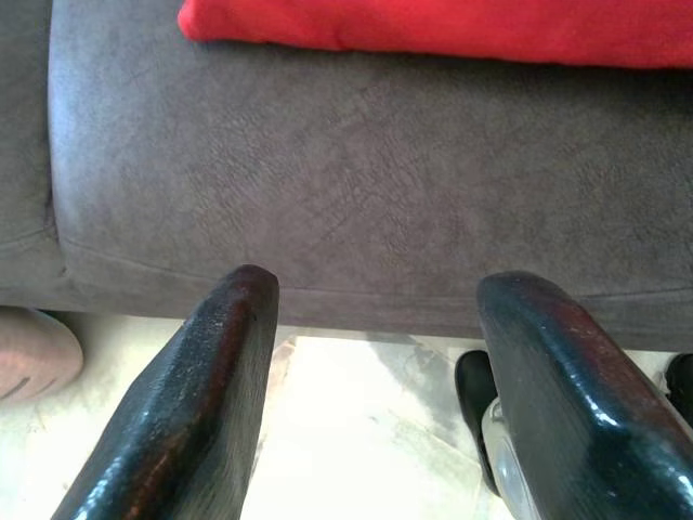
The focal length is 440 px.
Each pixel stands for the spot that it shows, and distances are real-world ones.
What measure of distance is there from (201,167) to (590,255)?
0.734ft

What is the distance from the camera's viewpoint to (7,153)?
308 mm

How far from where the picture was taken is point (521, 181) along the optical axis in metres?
0.22

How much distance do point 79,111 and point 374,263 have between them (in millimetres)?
216

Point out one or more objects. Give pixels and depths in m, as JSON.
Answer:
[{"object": "red pillow", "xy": [455, 27], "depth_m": 0.183}]

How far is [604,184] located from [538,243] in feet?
0.14

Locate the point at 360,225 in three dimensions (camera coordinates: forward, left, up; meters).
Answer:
(0.251, -0.006, 0.019)

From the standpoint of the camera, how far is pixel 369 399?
2.156 ft

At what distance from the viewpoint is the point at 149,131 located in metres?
0.27

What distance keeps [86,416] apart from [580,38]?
0.91 meters

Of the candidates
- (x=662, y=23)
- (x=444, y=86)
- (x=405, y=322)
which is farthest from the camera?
(x=405, y=322)

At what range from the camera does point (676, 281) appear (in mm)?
225

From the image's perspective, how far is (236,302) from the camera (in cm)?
7.6

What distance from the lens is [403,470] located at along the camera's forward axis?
63.0cm

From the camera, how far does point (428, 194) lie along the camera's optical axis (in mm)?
235

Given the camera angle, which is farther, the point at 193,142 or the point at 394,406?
the point at 394,406

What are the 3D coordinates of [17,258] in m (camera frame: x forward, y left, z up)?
(0.332, 0.253, 0.001)

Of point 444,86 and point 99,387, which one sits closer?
point 444,86
